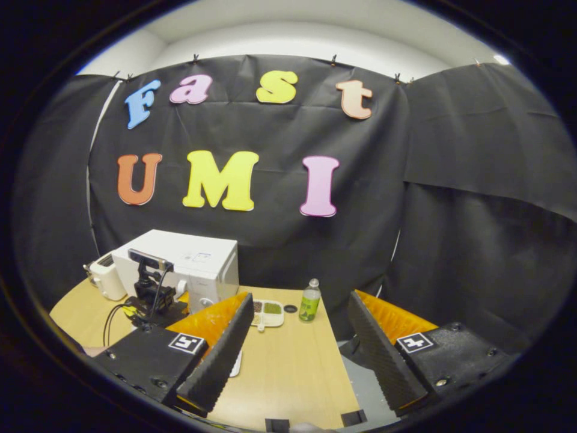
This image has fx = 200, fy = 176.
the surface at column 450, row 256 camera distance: 527 mm
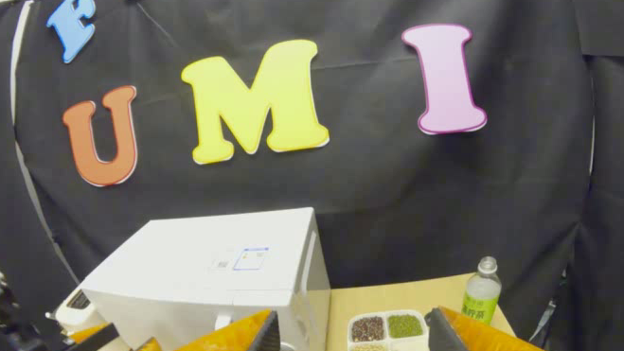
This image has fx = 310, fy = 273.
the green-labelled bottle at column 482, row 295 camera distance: 387 mm
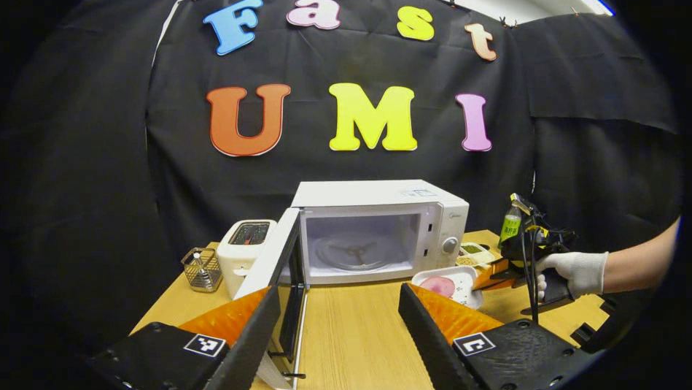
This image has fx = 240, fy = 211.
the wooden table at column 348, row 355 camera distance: 316 mm
